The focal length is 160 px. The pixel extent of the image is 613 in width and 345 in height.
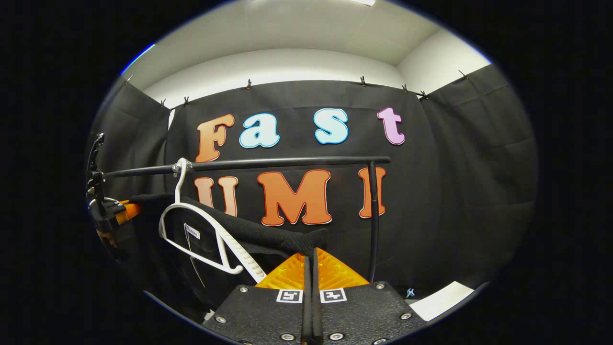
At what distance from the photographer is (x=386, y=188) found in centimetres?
83.8

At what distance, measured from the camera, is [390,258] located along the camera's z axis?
804 mm

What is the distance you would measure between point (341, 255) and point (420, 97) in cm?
172.5

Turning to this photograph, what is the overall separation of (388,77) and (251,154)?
1.559 m

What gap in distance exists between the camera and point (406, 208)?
83.3 centimetres

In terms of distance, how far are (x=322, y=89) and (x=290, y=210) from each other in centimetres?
91.3

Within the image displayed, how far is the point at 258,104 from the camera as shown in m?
0.870

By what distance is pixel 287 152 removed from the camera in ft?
2.757

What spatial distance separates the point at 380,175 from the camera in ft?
2.751

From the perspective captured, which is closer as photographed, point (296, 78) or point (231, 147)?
point (231, 147)

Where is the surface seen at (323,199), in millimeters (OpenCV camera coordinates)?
(82, 136, 797)

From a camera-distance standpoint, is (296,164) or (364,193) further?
(364,193)

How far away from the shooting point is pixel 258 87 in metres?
0.888

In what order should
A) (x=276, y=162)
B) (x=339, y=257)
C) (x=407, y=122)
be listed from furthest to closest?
(x=407, y=122) → (x=339, y=257) → (x=276, y=162)

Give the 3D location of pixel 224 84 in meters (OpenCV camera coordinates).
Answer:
(-0.710, -0.889, 0.930)

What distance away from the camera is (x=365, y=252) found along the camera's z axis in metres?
0.794

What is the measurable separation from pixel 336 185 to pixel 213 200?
2.395ft

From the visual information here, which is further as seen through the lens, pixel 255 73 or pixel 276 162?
pixel 255 73

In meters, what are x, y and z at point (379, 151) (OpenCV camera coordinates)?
(0.440, -0.173, 0.859)

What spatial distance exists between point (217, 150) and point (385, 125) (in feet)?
3.634

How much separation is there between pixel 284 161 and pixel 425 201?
41.93 inches

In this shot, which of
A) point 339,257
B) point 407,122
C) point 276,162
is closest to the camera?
point 276,162

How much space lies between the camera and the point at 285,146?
0.843 metres
